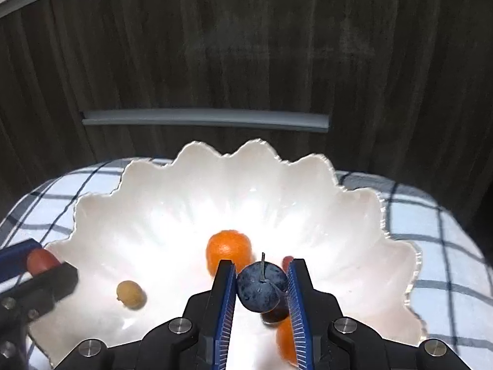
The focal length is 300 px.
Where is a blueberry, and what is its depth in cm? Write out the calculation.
Location: (261, 290)
Endpoints: (237, 278), (283, 295)
Span in pixels = √((283 − 237)² + (295 − 278)²) = 49 px
Physical span ≈ 1.9 cm
Distance from the camera = focal length × physical span / span in pixels = 300 × 1.9 / 49 = 11.6 cm
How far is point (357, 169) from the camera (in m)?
0.635
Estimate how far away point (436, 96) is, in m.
0.491
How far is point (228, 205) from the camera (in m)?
0.295
